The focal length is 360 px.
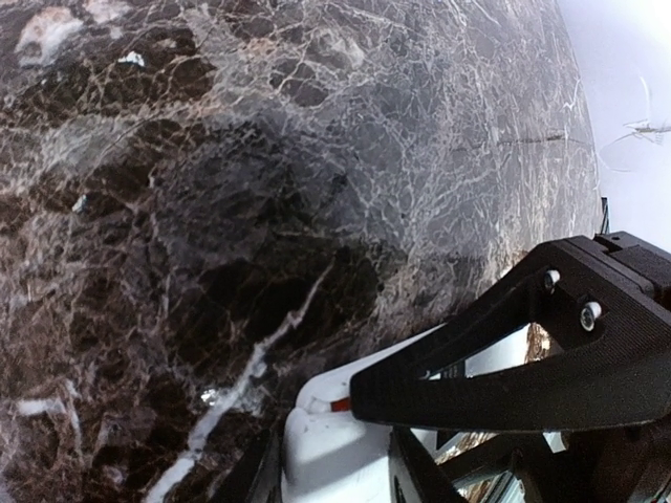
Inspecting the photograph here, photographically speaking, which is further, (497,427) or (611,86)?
(611,86)

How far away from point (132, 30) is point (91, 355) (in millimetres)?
75

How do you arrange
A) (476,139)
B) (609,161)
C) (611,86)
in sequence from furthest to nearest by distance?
(609,161)
(611,86)
(476,139)

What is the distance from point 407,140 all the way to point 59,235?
11.6cm

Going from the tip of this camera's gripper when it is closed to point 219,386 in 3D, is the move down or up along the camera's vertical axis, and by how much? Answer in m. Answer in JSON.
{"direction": "up", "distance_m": 0.020}

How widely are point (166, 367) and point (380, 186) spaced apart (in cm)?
8.7

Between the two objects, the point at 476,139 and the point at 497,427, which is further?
the point at 476,139

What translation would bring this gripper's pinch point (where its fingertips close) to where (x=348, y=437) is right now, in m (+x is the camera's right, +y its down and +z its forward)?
(0.004, -0.002, 0.000)

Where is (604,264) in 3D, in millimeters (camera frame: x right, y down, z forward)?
(75, 3, 77)

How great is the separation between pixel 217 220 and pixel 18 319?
52 millimetres

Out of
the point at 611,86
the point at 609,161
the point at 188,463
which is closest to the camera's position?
the point at 188,463

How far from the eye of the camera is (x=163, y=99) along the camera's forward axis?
0.239ft

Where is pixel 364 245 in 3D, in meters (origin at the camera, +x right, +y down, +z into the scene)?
(0.012, -0.002, 0.116)

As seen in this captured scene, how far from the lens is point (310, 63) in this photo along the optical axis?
0.099 metres

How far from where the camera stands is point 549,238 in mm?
253

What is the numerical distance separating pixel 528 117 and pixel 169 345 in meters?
0.264

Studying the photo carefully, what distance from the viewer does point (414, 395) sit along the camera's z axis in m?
0.076

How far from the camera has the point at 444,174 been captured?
0.476ft

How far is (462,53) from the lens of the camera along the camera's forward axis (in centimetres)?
15.9

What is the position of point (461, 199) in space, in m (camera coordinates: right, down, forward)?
(0.062, -0.024, 0.155)

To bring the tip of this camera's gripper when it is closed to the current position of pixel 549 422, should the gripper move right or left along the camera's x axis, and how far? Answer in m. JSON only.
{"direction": "right", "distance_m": 0.044}

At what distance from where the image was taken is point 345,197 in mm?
110

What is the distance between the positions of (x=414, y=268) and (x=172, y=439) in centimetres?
10.1

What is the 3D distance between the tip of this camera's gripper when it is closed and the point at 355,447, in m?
0.007

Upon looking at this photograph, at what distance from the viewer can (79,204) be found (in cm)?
6.3

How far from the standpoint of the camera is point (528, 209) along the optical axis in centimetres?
21.6
